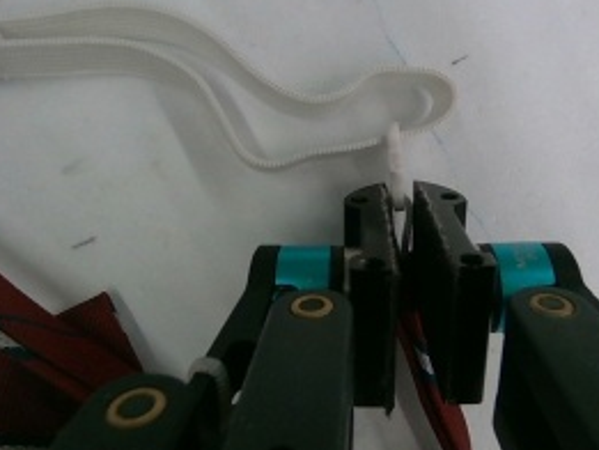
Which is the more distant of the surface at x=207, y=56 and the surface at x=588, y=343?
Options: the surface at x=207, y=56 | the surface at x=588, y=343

the surface at x=207, y=56

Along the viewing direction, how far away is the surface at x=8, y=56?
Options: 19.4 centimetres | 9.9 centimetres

9.9 centimetres

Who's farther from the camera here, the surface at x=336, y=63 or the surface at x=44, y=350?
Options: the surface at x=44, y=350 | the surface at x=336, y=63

the surface at x=336, y=63

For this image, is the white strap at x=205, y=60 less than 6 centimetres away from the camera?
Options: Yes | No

No

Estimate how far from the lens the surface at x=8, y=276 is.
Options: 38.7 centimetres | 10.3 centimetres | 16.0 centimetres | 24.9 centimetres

10.3 centimetres

